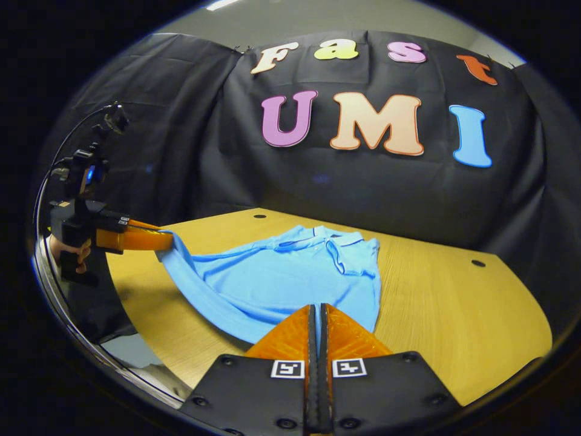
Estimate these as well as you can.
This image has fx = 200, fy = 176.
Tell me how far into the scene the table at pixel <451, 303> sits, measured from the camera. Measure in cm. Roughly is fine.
24 cm

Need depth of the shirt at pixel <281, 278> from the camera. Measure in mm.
366 mm

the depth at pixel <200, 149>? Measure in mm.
983 mm

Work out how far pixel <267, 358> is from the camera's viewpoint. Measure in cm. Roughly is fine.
7 cm

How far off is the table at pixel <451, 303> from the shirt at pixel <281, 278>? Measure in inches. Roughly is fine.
14 in

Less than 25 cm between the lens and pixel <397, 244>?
no

